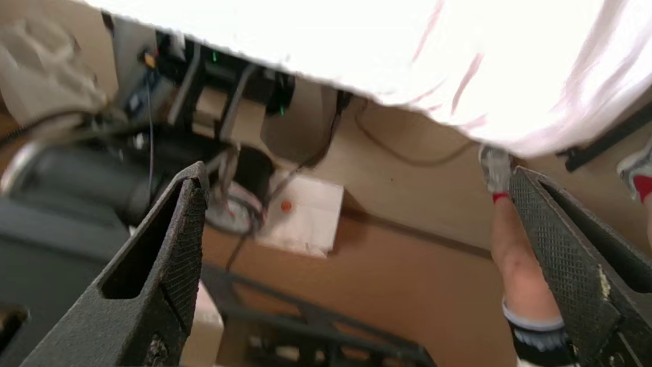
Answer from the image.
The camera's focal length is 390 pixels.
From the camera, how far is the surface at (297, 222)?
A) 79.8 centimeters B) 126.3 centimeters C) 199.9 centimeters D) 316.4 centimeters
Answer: B)
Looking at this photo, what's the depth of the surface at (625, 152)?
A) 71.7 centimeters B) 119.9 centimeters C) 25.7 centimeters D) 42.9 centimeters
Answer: B)
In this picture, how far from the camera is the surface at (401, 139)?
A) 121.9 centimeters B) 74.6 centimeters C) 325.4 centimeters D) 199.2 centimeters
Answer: A)
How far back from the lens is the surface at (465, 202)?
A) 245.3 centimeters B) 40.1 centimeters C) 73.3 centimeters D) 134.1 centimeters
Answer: D)
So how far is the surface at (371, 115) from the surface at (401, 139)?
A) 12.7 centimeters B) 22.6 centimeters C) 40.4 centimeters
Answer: A)
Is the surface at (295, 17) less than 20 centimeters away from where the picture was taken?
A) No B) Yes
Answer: A)
